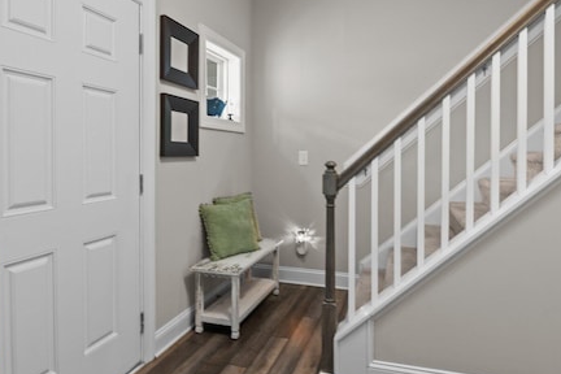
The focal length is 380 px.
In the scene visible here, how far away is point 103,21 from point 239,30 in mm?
1460

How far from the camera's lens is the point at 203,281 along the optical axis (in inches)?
99.6

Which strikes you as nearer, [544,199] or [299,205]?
[544,199]

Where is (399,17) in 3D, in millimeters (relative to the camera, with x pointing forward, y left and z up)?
(2866, -928, 1325)

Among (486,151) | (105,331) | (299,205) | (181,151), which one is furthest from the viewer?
(299,205)

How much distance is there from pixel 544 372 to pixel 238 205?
1.95 meters

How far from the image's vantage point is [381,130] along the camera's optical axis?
2.96m

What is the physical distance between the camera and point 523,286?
162 cm

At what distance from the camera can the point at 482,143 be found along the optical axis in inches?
108

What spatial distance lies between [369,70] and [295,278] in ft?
5.99

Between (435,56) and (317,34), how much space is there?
37.6 inches

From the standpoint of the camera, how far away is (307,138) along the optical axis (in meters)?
3.17

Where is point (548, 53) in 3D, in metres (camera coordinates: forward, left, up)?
(1.53, -1.13, 0.56)

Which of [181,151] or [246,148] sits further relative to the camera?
[246,148]

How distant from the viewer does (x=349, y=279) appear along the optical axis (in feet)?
6.08

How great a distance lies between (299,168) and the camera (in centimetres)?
322

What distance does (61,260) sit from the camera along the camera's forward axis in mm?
1660

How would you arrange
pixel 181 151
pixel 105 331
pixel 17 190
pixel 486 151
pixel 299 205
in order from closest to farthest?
pixel 17 190, pixel 105 331, pixel 181 151, pixel 486 151, pixel 299 205

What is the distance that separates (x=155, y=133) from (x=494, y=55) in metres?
1.70

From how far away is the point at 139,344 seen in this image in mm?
2111

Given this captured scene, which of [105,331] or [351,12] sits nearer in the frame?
[105,331]

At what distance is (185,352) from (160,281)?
424 mm

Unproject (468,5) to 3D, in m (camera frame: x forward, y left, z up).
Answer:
(2.71, -1.40, 1.35)
